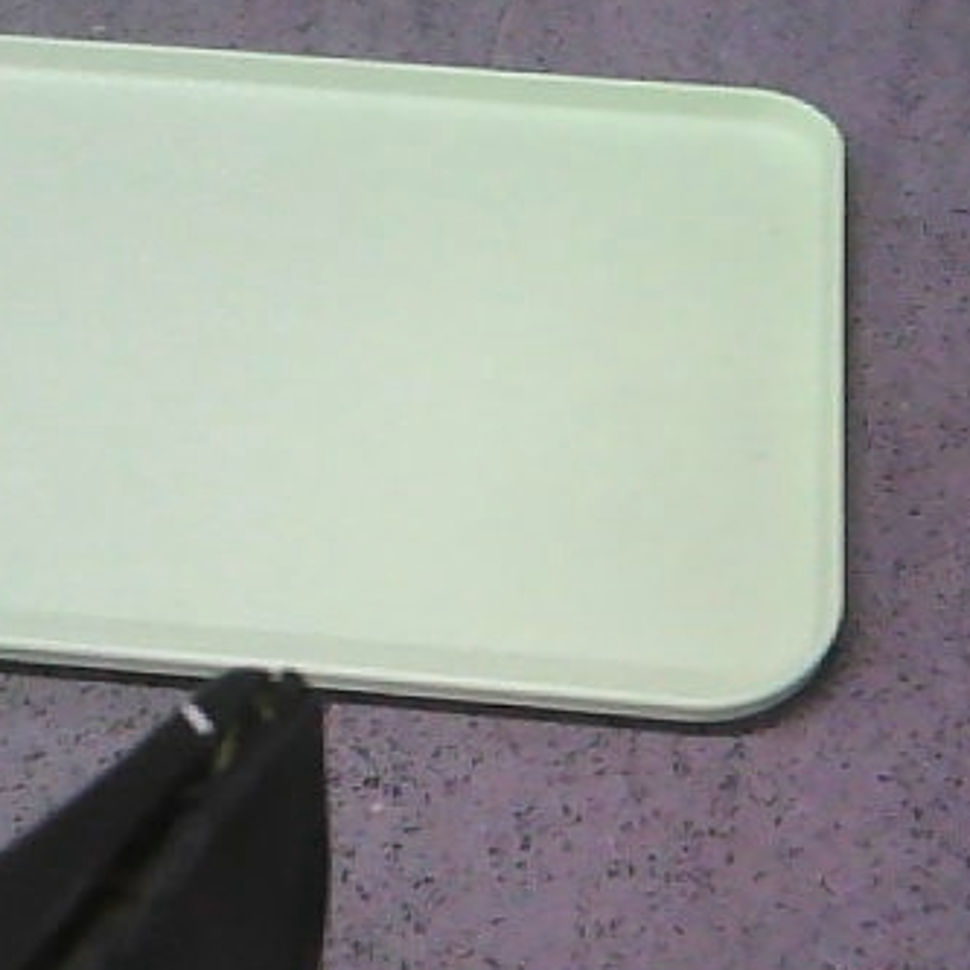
- fingertip plane to the tray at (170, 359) (centimeters): 29
- fingertip-to-tray lateral offset (centimeters): 14 to the left
